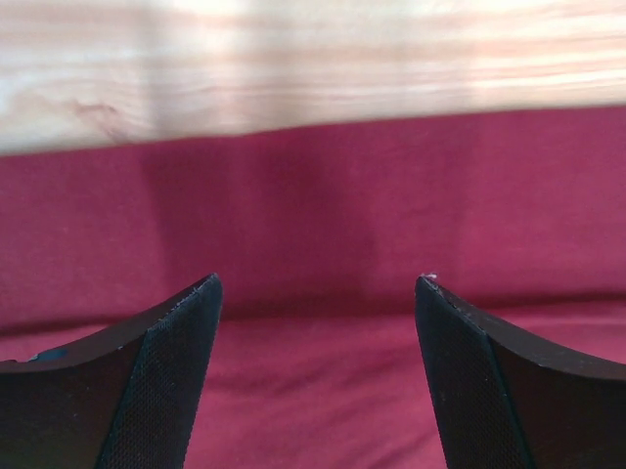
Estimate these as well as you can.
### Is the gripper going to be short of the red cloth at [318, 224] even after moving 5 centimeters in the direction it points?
no

